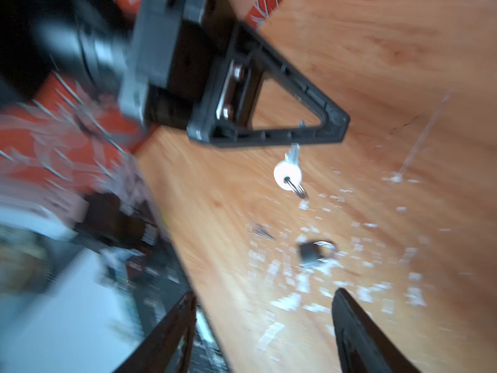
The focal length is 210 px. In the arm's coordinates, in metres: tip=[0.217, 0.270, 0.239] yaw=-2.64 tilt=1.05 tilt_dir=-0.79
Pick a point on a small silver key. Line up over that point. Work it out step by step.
Small silver key: pixel (288, 170)
Going straight down, the gripper lands at: (337, 305)
Offset right in the image ≈ 0.012 m, ignoring height (the point only appears left of the landing spot because of the viewpoint)
Offset up in the image ≈ 0.068 m
Image right, in the arm's axes = (cos(yaw), sin(yaw)) = (cos(-2.64), sin(-2.64)) = (-0.877, -0.481)
Image up, in the arm's axes = (-sin(yaw), cos(yaw)) = (0.481, -0.877)
Move = offset right * image right + offset up * image up = 0.012 * (-0.877, -0.481) + 0.068 * (0.481, -0.877) = (0.022, -0.065) m
Goal = tip + move = (0.217, 0.270) + (0.022, -0.065) = (0.239, 0.205) m
Distance to move = sqrt(0.022^2 + (-0.065)^2) = 0.069 m
Lined up already (within 0.02 m)? 0.069 >= 0.02, so no
